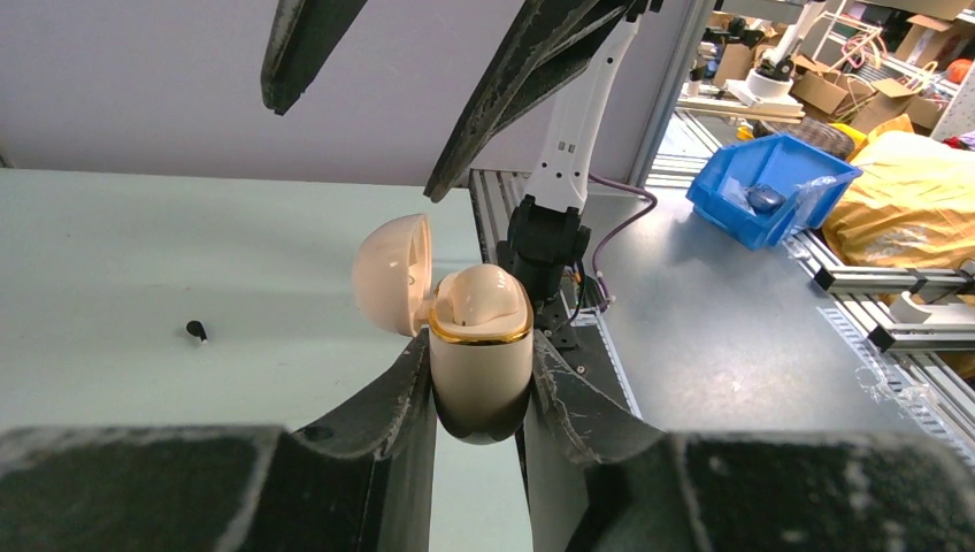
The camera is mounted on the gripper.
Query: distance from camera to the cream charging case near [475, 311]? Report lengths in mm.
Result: 101 mm
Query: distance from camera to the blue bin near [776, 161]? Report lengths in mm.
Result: 904 mm
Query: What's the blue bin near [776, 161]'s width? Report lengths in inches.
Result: 8.6 in
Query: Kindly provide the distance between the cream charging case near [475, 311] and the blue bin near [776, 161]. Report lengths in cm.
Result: 98.6 cm
